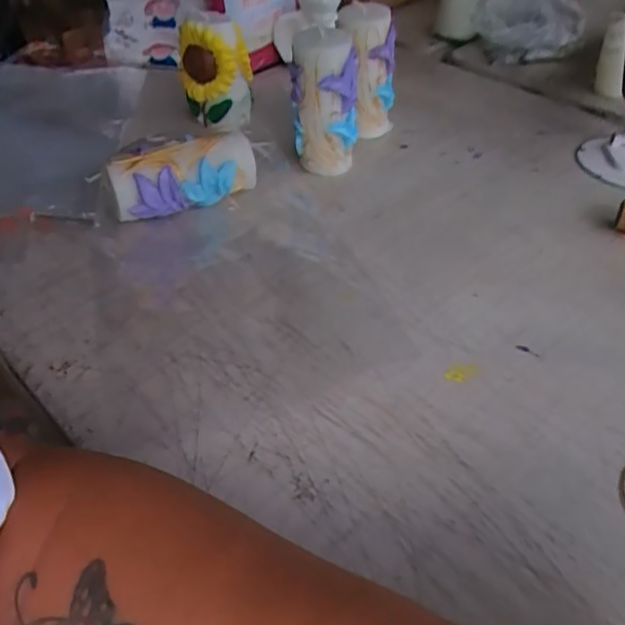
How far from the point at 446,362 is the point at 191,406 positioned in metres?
0.155

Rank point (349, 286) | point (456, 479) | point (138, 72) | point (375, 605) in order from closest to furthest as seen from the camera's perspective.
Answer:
point (375, 605), point (456, 479), point (349, 286), point (138, 72)

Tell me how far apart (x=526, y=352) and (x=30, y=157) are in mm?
449

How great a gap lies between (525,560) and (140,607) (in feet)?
0.569

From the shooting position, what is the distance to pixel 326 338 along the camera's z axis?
1.184 feet

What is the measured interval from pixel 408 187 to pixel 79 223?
0.892ft

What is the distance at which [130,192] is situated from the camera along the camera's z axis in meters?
0.422

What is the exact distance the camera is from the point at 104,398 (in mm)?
327

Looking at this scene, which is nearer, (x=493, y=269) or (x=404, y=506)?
(x=404, y=506)

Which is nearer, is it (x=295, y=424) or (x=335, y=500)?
(x=335, y=500)

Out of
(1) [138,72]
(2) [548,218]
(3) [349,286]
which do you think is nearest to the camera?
(3) [349,286]

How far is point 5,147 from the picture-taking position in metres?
0.515

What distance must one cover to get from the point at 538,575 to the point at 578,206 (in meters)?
0.323

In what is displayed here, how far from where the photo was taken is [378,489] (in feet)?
0.949

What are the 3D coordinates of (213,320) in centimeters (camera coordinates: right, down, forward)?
(-6.5, 0.5, 37.4)

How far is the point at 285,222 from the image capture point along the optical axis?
446 mm

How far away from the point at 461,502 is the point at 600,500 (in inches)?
2.81

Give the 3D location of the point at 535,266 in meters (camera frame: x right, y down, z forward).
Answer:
(0.166, -0.034, 0.423)

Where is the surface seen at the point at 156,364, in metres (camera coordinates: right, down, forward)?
(-0.094, 0.032, 0.343)

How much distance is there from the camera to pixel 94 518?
0.215 metres

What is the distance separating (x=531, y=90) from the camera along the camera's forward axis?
0.656 metres

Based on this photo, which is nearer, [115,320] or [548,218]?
[115,320]

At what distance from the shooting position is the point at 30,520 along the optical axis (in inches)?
8.36
